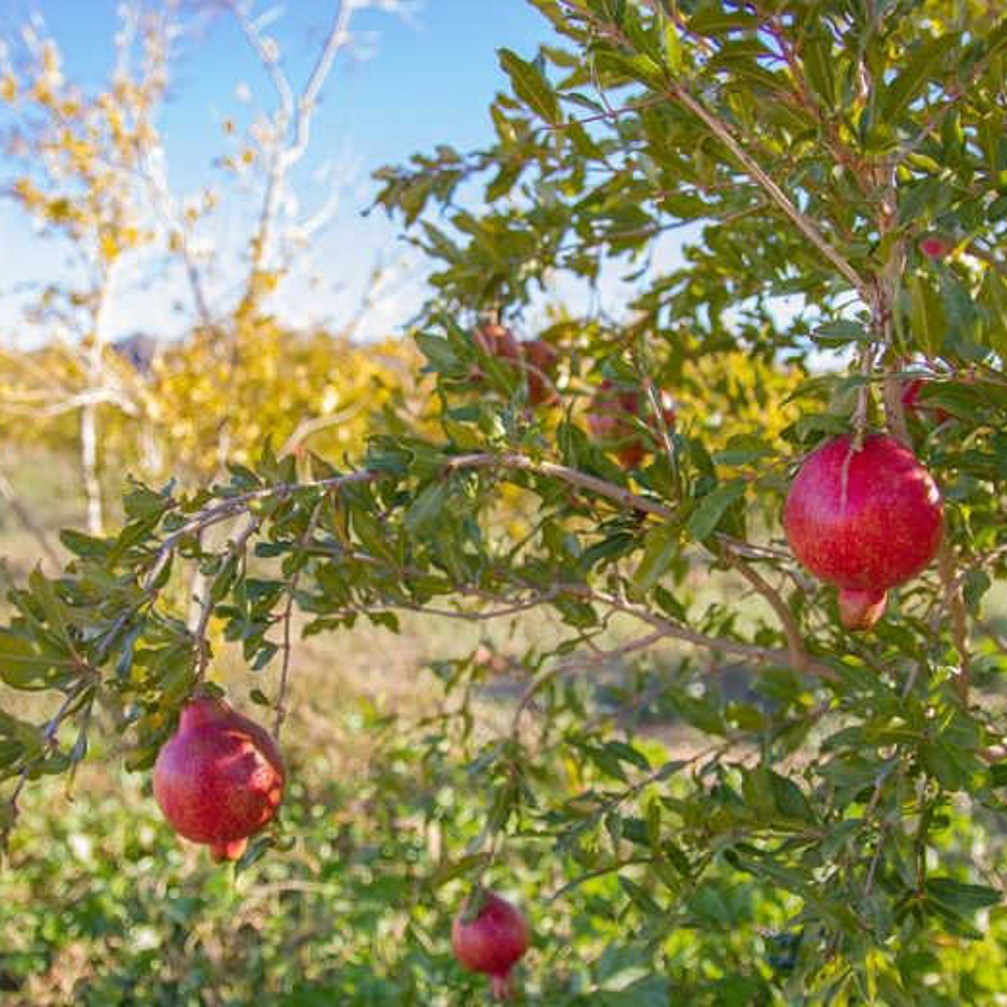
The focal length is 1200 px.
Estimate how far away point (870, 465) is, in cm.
63.9
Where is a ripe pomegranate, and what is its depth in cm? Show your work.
Position in the image: (862, 521)
Edge pixels: (862, 442), (864, 628)
Span in the image = sqrt((864 - 862)^2 + (628 - 442)^2) = 186 px
True span: about 9.9 cm
Depth = focal length * true span / span in the image = 1200 * 9.9 / 186 = 63.9 cm
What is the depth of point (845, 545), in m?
0.64
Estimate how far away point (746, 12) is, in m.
0.65
